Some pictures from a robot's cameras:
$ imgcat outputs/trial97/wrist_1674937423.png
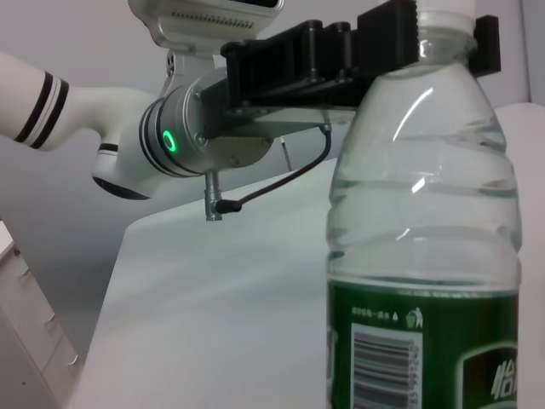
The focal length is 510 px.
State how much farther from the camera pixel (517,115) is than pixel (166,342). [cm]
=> 25.3cm.
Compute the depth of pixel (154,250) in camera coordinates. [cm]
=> 62.6cm.
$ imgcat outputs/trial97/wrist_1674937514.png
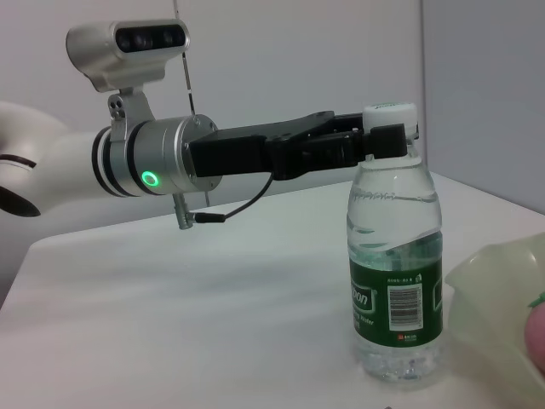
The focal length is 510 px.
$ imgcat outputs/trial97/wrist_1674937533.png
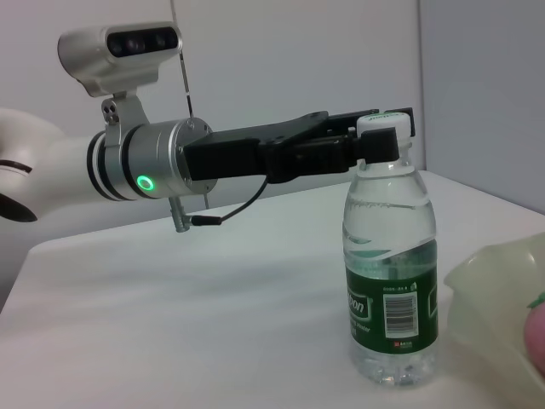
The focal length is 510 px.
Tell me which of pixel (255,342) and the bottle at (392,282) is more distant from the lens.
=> Pixel (255,342).
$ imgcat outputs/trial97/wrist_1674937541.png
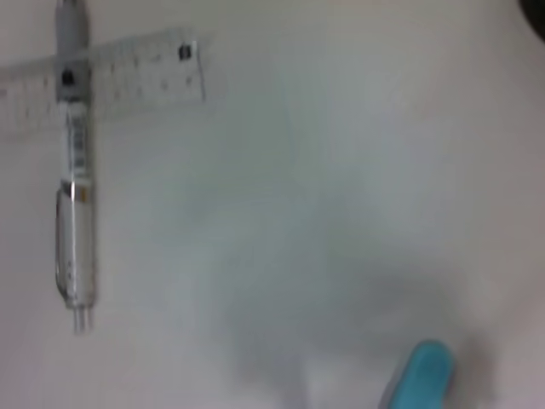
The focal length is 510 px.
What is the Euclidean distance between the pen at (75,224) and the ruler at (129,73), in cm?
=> 6.5cm.
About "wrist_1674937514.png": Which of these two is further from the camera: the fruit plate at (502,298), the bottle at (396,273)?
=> The fruit plate.
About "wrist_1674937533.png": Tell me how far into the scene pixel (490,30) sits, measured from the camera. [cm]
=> 62.6cm.
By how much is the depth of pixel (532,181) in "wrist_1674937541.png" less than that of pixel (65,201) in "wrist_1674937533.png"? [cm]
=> 23.2cm.
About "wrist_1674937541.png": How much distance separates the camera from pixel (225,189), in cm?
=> 20.7cm.
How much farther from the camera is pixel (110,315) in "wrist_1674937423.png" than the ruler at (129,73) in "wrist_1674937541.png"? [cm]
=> 30.4cm.
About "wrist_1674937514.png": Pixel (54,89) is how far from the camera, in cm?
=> 69.0cm.
